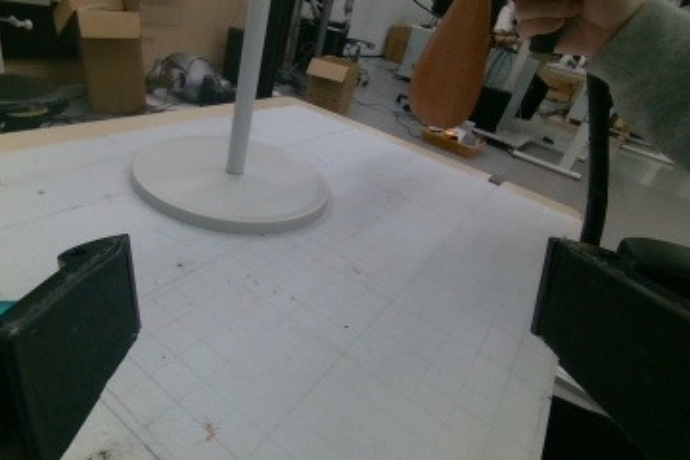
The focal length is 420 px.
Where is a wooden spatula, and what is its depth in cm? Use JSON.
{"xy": [449, 68], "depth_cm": 35.3}
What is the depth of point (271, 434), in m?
0.216
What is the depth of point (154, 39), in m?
2.743
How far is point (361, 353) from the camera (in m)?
0.279
